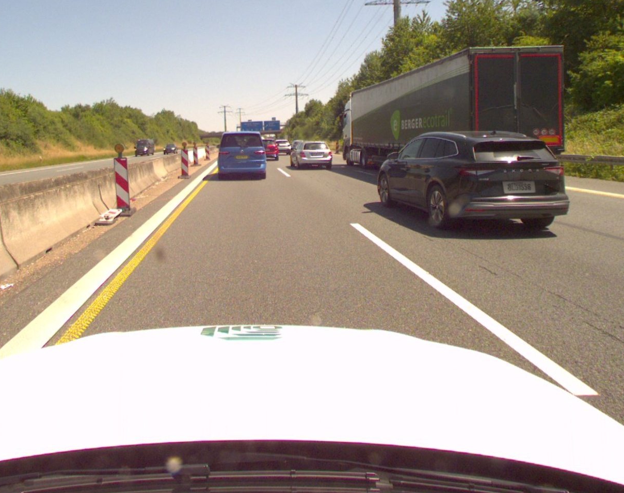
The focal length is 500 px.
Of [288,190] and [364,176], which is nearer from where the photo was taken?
[288,190]

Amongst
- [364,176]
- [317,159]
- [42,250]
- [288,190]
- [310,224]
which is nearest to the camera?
[42,250]

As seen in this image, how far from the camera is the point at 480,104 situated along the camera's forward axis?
13.4 metres

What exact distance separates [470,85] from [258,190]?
658 centimetres

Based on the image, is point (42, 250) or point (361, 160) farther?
point (361, 160)

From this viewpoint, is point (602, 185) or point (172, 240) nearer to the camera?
point (172, 240)

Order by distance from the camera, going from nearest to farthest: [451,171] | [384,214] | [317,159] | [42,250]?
[42,250] < [451,171] < [384,214] < [317,159]

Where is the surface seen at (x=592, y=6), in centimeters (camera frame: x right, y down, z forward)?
(1673, -1431, 3074)

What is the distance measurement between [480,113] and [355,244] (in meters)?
7.92

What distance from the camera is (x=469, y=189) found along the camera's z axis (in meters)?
7.93

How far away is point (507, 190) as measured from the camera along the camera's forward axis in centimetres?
789

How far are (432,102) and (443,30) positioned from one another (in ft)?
136

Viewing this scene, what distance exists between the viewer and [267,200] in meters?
12.6

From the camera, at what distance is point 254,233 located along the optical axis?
8.32 m

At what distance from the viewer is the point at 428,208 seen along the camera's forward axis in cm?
927

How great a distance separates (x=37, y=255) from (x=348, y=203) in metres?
7.16

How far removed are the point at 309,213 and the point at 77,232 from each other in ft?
15.0

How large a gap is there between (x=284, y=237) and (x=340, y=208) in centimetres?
328

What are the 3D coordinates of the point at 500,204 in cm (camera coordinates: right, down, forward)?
(266, -65, 780)

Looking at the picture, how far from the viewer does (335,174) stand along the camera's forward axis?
21.2 metres

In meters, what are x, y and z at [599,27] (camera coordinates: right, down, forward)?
(16.31, -12.52, 29.63)

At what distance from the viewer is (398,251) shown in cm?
704

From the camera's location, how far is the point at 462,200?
7.97m
